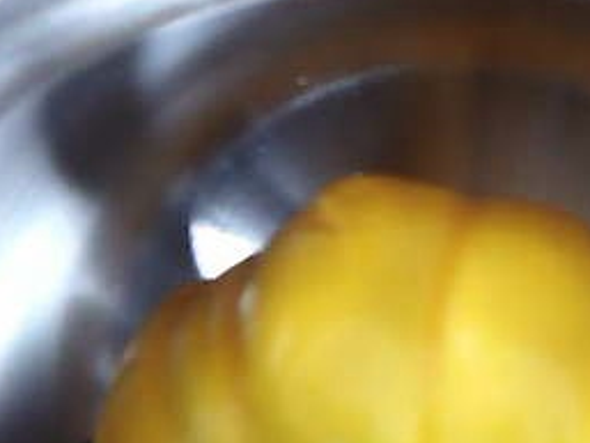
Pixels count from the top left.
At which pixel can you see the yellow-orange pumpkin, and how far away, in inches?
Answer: column 441, row 416, 3.1 inches
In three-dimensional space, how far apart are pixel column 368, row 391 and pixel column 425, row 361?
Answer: about 0.2 inches
